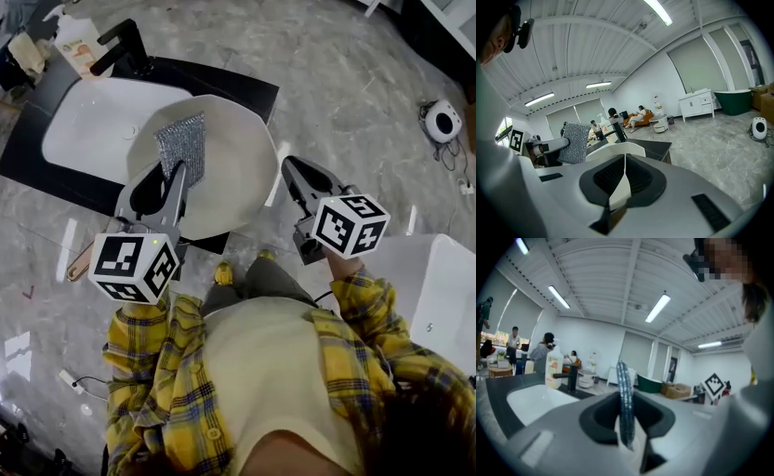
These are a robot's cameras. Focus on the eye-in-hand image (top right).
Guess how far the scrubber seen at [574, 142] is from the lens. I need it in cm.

17.2cm

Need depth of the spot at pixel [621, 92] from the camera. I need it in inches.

171.7in

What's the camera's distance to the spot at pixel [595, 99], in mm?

4371mm

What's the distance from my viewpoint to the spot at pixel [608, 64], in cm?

222.2cm

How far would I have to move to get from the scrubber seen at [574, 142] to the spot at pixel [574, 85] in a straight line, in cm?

351.0cm

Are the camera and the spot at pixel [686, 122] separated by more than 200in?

no

